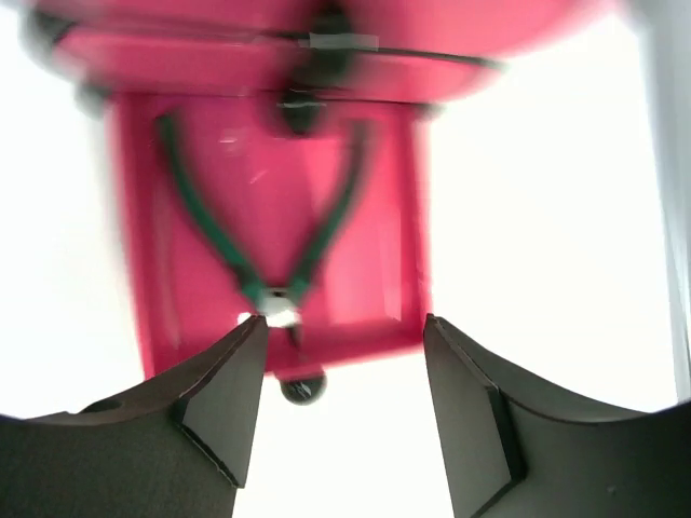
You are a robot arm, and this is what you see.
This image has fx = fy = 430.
Please report the distance between the lens and the point at (125, 49). Round it.
About 16 centimetres.
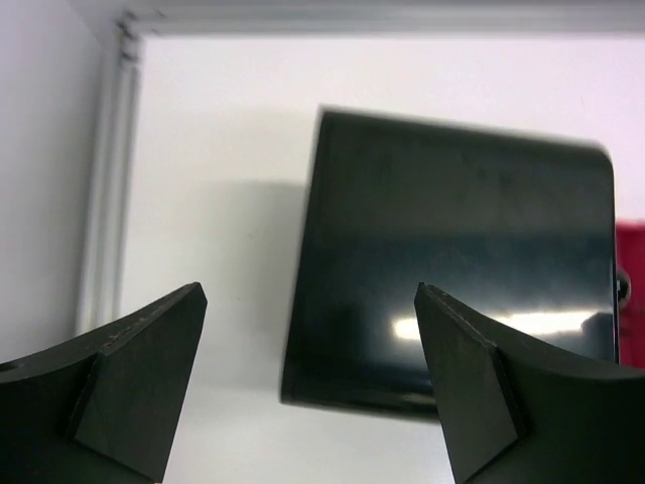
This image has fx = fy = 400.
Please report the distance between the lens and the point at (400, 170). Round it.
About 24 centimetres.
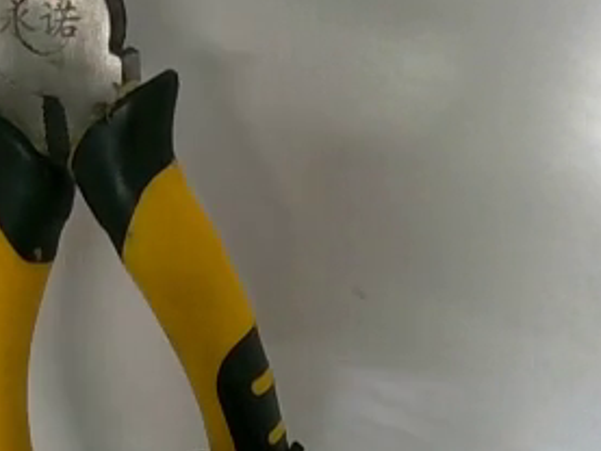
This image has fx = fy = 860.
Please report the distance between the lens and the point at (96, 387). Round it.
About 18 centimetres.
